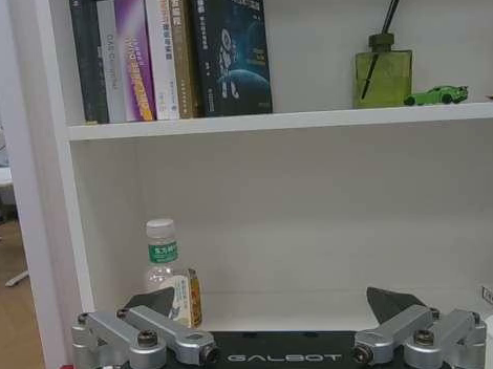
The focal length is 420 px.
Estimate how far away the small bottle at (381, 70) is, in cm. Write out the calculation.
Physical size ≈ 8.5 cm
Endpoints: (356, 70), (411, 70)
Apparent size = 411 - 356 = 55 px
Depth = focal length × physical size / apparent size = 420 × 8.5 / 55 = 64.9 cm
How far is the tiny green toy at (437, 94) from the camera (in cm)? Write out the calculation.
Physical size ≈ 6.6 cm
Endpoints: (408, 97), (466, 93)
Apparent size = √((466 - 408)² + (97 - 93)²) = 58 px
Depth = focal length × physical size / apparent size = 420 × 6.6 / 58 = 47.8 cm
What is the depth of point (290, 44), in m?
0.67
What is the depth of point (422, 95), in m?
0.48
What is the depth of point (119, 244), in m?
0.64
